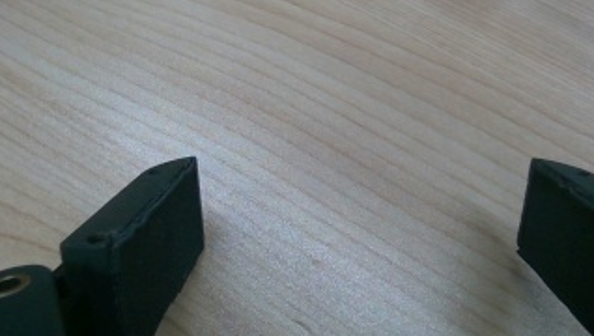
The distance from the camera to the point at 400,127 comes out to 12.5 centimetres.
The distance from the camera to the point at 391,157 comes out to 12.1 centimetres.
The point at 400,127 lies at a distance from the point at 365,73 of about 2.3 centimetres.
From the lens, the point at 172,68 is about 13.4 centimetres away.
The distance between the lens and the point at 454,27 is 14.4 centimetres.
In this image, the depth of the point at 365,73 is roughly 13.4 centimetres.
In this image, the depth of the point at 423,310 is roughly 10.2 centimetres.
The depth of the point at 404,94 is 13.1 centimetres.
